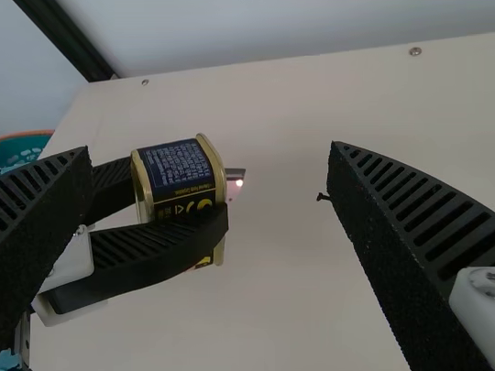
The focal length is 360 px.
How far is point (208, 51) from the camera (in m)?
0.63
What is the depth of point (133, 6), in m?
0.59
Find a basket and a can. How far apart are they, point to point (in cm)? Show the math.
Basket: pixel (10, 151), depth: about 85.0 cm
Can: pixel (178, 176), depth: about 21.2 cm
Gap across the image: about 49.8 cm
Depth gap = 85.0 - 21.2 = 63.8 cm
Total distance = sqrt(gap across the image^2 + depth gap^2) = sqrt(49.8^2 + 63.8^2) = 80.9 cm
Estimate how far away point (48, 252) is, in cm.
9.4
